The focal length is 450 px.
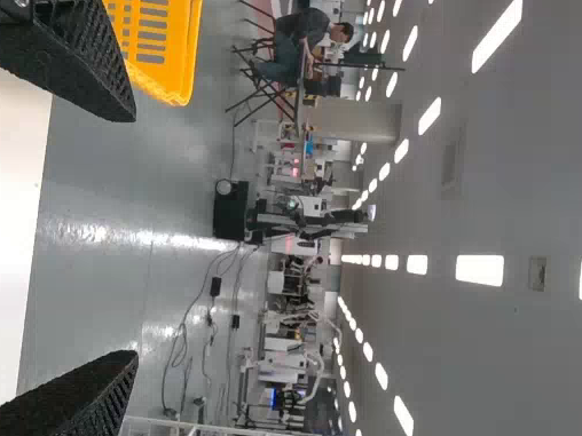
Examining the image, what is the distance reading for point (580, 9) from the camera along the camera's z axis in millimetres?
3073

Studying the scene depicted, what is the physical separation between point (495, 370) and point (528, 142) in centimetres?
197.6

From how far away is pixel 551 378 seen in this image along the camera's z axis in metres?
2.917

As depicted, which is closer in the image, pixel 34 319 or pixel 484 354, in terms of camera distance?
pixel 34 319

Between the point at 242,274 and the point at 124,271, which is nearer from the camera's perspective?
the point at 124,271

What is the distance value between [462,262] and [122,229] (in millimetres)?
3725

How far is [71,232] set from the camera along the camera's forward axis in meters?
1.988

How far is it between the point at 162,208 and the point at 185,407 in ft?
6.794

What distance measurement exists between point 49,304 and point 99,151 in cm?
73.2

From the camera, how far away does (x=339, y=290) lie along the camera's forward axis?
948.2 centimetres

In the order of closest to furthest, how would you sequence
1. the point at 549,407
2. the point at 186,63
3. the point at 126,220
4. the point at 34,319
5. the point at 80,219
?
1. the point at 186,63
2. the point at 34,319
3. the point at 80,219
4. the point at 126,220
5. the point at 549,407

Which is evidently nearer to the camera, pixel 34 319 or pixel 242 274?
pixel 34 319

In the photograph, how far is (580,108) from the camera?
2.940 meters

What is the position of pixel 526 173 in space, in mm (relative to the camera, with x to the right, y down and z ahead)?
(1944, -371, 3621)

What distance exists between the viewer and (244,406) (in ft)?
25.658

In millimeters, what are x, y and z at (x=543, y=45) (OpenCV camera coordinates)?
(2030, -1396, 3537)

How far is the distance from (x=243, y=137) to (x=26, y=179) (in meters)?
5.219

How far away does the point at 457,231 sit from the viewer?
5155 mm

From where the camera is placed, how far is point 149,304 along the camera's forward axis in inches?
117.65

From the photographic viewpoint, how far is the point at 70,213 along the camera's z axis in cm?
197.6

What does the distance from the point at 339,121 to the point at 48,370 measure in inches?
269.84

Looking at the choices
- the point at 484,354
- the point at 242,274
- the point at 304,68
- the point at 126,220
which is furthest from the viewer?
the point at 242,274

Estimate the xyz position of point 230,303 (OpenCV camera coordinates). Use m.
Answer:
(-0.768, 1.113, 5.842)
